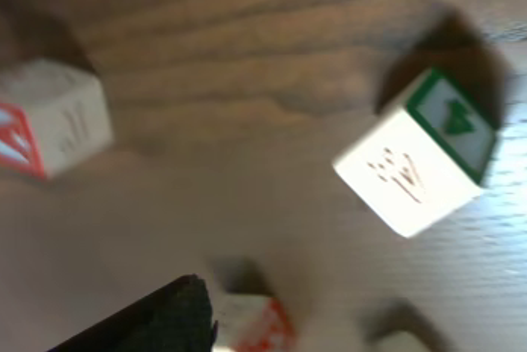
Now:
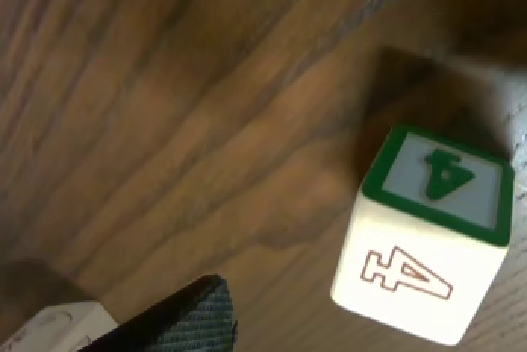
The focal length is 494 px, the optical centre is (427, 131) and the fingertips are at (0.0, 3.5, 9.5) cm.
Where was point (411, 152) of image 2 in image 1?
[440, 93]
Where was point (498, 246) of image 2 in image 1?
[476, 185]
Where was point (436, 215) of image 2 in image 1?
[445, 146]
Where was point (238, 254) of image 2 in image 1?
[249, 99]
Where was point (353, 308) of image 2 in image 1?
[348, 182]
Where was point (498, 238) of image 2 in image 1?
[478, 180]
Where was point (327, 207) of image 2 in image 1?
[346, 98]
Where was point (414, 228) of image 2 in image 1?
[427, 147]
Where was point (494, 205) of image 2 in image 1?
[481, 157]
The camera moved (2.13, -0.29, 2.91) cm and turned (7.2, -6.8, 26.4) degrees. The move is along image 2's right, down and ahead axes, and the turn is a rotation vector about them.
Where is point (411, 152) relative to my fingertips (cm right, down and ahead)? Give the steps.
Same point in image 1: (440, 93)
Lens distortion: small
With the camera's turn undone = (440, 93) rotated by (-7.2, 6.8, -26.4) degrees = (493, 138)
Parallax in x = 493 - 411 = 82 px
Pixels from centre = 493 - 427 = 66 px
Depth = (focal length · move right - pixels from centre · move ahead) / parallax = (494 · 2.13 - 66 · 2.91) / 82 = (1052.22 - 192.06) / 82 = 860.16 / 82 = 10.5 cm
Right of the camera = (x - centre x) · depth / focal length = (411 - 427) · 10.5 / 494 = -0.3 cm
Down from the camera = (y - centre y) · depth / focal length = (152 - 131) · 10.5 / 494 = 0.4 cm
From the fingertips = (right, down, depth) - fingertips = (-0.3, 0.4, 10.5) - (0.0, 3.5, 9.5) = (-0.3, -3.1, 1.0) cm
Would the fingertips close on that exact spot? no
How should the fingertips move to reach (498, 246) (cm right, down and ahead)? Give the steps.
Same point in image 1: (476, 185)
Lens distortion: small
With the camera's turn undone = (476, 185) rotated by (-7.2, 6.8, -26.4) degrees = (570, 206)
Parallax in x = 570 - 498 = 72 px
Pixels from centre = 570 - 427 = 143 px
Depth = (focal length · move right - pixels from centre · move ahead) / parallax = (494 · 2.13 - 143 · 2.91) / 72 = (1052.22 - 416.13) / 72 = 636.09 / 72 = 8.8 cm
Right of the camera = (x - centre x) · depth / focal length = (498 - 427) · 8.8 / 494 = 1.3 cm
Down from the camera = (y - centre y) · depth / focal length = (246 - 131) · 8.8 / 494 = 2.0 cm
From the fingertips = (right, down, depth) - fingertips = (1.3, 2.0, 8.8) - (0.0, 3.5, 9.5) = (1.3, -1.5, -0.7) cm
Would the fingertips close on that exact spot? maybe
